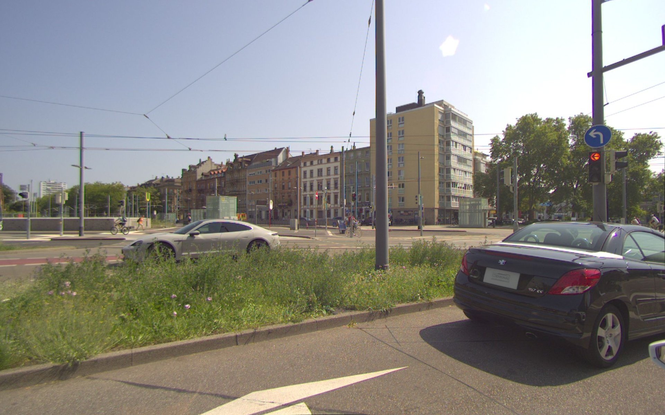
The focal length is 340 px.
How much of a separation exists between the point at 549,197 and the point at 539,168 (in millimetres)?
8978

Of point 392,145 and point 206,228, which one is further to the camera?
point 392,145

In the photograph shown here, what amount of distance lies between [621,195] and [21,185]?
82.0 metres

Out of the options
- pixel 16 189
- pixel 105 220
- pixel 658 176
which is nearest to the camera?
pixel 16 189

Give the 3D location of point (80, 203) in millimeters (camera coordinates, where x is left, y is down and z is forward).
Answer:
(18043, -464, 24214)

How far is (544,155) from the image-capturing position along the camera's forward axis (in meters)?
56.9

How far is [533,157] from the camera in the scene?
60590 millimetres

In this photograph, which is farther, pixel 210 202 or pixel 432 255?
pixel 210 202

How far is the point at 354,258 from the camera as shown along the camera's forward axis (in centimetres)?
733

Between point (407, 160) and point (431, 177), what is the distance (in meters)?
6.41

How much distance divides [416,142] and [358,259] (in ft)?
213

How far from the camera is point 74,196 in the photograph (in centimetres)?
2626

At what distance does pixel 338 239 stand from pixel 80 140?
64.9ft

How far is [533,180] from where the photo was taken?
6090 cm

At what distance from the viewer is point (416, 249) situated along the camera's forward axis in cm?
888

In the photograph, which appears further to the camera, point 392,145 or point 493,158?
point 392,145

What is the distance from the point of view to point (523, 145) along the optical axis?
60350mm

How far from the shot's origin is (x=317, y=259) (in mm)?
6996

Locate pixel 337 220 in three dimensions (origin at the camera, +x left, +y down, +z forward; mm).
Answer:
(-186, 913, 31121)

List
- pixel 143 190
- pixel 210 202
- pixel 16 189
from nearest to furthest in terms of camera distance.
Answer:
1. pixel 16 189
2. pixel 143 190
3. pixel 210 202

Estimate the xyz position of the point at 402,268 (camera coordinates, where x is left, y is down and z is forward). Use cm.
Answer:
(-136, 113, 686)

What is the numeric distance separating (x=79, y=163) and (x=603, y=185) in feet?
252

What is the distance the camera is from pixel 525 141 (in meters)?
60.0
